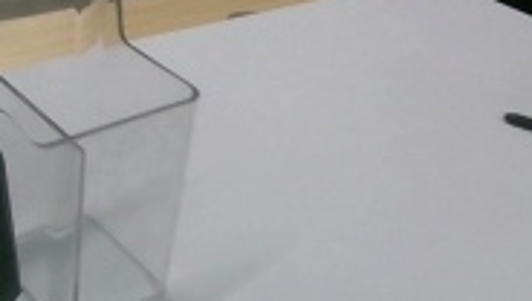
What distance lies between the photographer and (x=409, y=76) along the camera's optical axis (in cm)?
44.4

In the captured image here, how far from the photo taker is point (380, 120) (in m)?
0.382

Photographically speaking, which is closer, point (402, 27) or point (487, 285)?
point (487, 285)

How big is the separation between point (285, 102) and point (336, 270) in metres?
0.138

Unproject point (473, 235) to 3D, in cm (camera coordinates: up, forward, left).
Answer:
(-4.1, 30.4, -9.9)

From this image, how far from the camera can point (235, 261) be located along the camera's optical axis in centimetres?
25.8

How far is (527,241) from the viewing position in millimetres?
310

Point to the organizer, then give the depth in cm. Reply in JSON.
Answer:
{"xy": [76, 143], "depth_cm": 16.1}

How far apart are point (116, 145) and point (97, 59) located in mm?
55

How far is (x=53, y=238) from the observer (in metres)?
0.173

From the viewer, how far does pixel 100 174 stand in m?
0.174

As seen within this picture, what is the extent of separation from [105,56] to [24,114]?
0.146 ft

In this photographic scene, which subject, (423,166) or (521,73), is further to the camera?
(521,73)

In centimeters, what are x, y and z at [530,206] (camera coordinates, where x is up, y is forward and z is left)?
(-3.0, 33.5, -14.0)

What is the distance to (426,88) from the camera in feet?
1.415

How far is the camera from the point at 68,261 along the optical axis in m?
0.184

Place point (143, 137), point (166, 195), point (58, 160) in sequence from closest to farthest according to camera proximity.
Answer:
point (58, 160) → point (143, 137) → point (166, 195)

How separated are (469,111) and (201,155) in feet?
0.649
